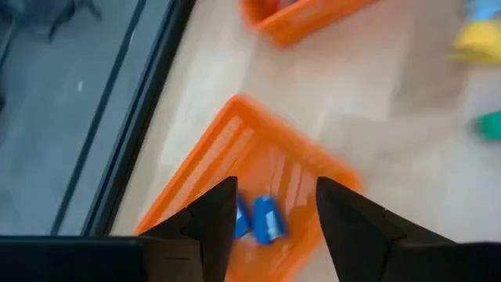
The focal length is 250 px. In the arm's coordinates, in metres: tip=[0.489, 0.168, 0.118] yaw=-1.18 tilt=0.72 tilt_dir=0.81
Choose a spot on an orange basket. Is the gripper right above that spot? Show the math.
Orange basket: pixel (249, 148)
Going straight down, the gripper lands at: (312, 204)
Error right in the picture ~ -0.055 m
Error up in the picture ~ 0.053 m
Picture right, in the arm's axes = (cos(yaw), sin(yaw)) = (cos(-1.18), sin(-1.18)) = (0.381, -0.925)
Picture up, in the arm's axes = (-sin(yaw), cos(yaw)) = (0.925, 0.381)
Move = error right * picture right + error up * picture up = -0.055 * (0.381, -0.925) + 0.053 * (0.925, 0.381) = (0.028, 0.071) m
Goal = tip + move = (0.489, 0.168) + (0.028, 0.071) = (0.517, 0.239) m
Length of the move = sqrt(0.028**2 + 0.071**2) = 0.076 m
Lined up (within 0.02 m)? 0.076 >= 0.02, so no
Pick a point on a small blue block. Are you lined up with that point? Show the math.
Small blue block: pixel (270, 230)
Going straight down, the gripper lands at: (312, 204)
Error right in the picture ~ -0.033 m
Error up in the picture ~ -0.021 m
Picture right, in the arm's axes = (cos(yaw), sin(yaw)) = (cos(-1.18), sin(-1.18)) = (0.381, -0.925)
Picture up, in the arm's axes = (-sin(yaw), cos(yaw)) = (0.925, 0.381)
Move = error right * picture right + error up * picture up = -0.033 * (0.381, -0.925) + (-0.021) * (0.925, 0.381) = (-0.032, 0.023) m
Goal = tip + move = (0.489, 0.168) + (-0.032, 0.023) = (0.457, 0.191) m
Length of the move = sqrt((-0.032)**2 + 0.023**2) = 0.039 m
Lined up (within 0.02 m)? 0.039 >= 0.02, so no
